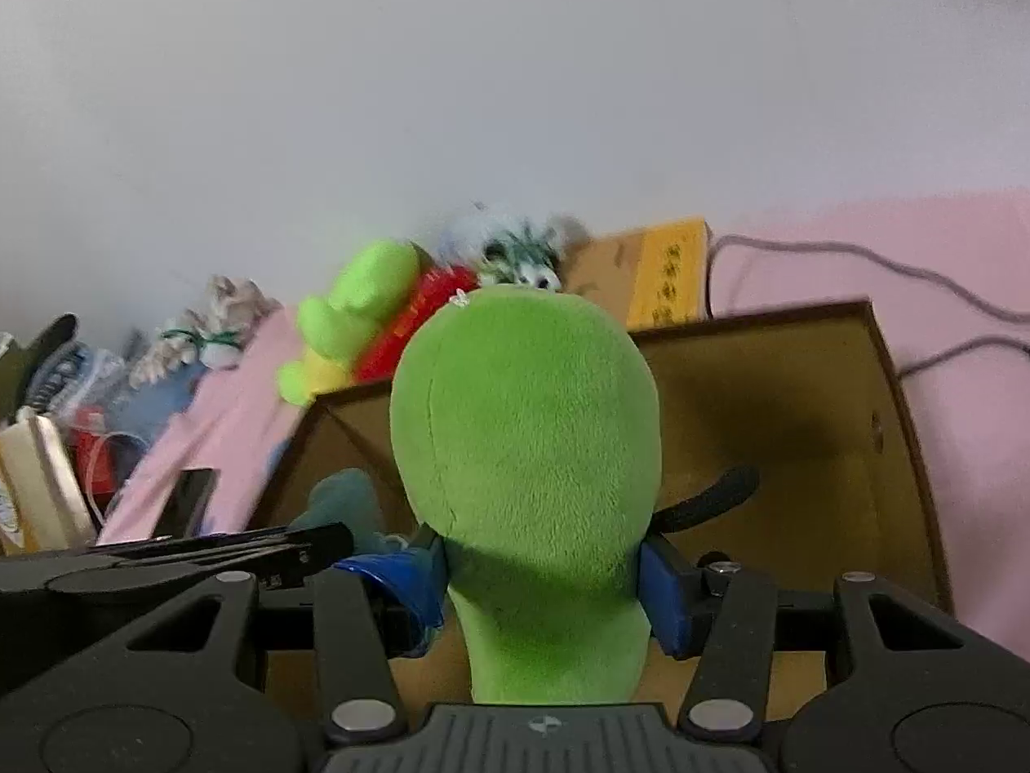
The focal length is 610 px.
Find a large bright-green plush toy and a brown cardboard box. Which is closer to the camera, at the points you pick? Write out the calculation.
Large bright-green plush toy: pixel (522, 412), depth ≈ 11.5 cm
Brown cardboard box: pixel (794, 393), depth ≈ 30.2 cm
Compare the depths: 11.5 < 30.2
Answer: large bright-green plush toy
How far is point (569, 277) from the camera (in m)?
0.548
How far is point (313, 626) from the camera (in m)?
0.074
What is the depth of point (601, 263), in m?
0.545
